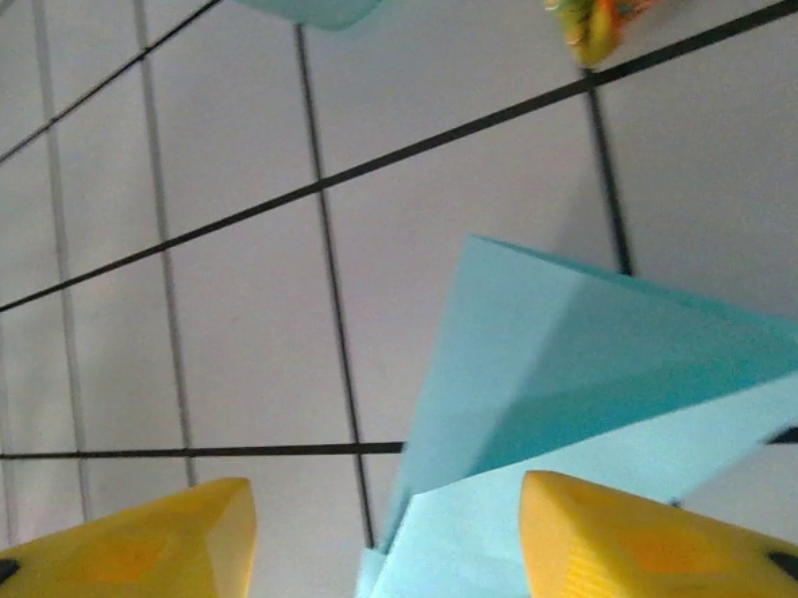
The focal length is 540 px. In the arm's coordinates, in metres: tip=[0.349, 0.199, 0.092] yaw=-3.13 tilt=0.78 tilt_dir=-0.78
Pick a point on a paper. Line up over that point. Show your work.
Paper: pixel (605, 378)
Going straight down, the gripper lands at: (532, 434)
Offset right in the image: about 0.020 m
Offset up in the image: about 0.017 m
Image right, in the arm's axes = (cos(yaw), sin(yaw)) = (cos(-3.13), sin(-3.13)) = (-1.000, -0.012)
Image up, in the arm's axes = (-sin(yaw), cos(yaw)) = (0.012, -1.000)
Move = offset right * image right + offset up * image up = 0.020 * (-1.000, -0.012) + 0.017 * (0.012, -1.000) = (-0.020, -0.017) m
New position = tip + move = (0.349, 0.199) + (-0.020, -0.017) = (0.329, 0.182) m
Length of the move = sqrt((-0.020)^2 + (-0.017)^2) = 0.026 m
Lined up to begin with (within 0.02 m)? 0.026 >= 0.02, so no
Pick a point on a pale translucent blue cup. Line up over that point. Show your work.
Pale translucent blue cup: pixel (326, 3)
Going straight down, the gripper lands at: (532, 434)
Offset right in the image: about -0.054 m
Offset up in the image: about 0.140 m
Image right, in the arm's axes = (cos(yaw), sin(yaw)) = (cos(-3.13), sin(-3.13)) = (-1.000, -0.012)
Image up, in the arm's axes = (-sin(yaw), cos(yaw)) = (0.012, -1.000)
Move = offset right * image right + offset up * image up = -0.054 * (-1.000, -0.012) + 0.140 * (0.012, -1.000) = (0.056, -0.139) m
New position = tip + move = (0.349, 0.199) + (0.056, -0.139) = (0.405, 0.060) m
Length of the move = sqrt(0.056^2 + (-0.139)^2) = 0.150 m
Lined up to begin with (within 0.02 m)? 0.150 >= 0.02, so no
